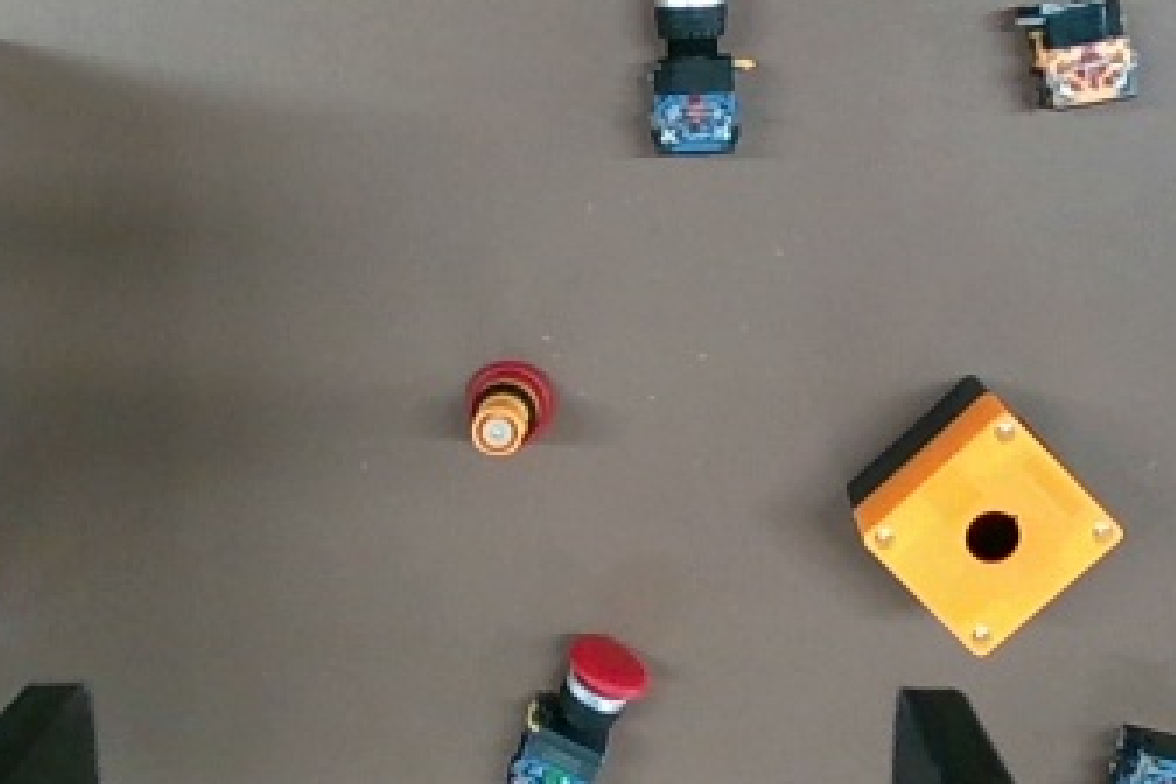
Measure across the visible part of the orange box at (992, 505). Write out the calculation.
True span ≈ 7.7 cm
Edges: (907, 586), (1047, 454)
Span in the image = √((1047 − 907)² + (586 − 454)²) = 192 px
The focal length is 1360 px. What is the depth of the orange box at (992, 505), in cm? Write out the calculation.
Distance from the camera = focal length × true span / span in the image = 1360 × 7.7 / 192 = 54.5 cm
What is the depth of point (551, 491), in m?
0.612
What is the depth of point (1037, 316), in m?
0.587
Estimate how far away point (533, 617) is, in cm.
62.3
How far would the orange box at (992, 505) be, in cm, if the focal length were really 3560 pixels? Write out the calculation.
Distance from the camera = focal length × true span / span in the image = 3560 × 7.7 / 192 = 142.8 cm
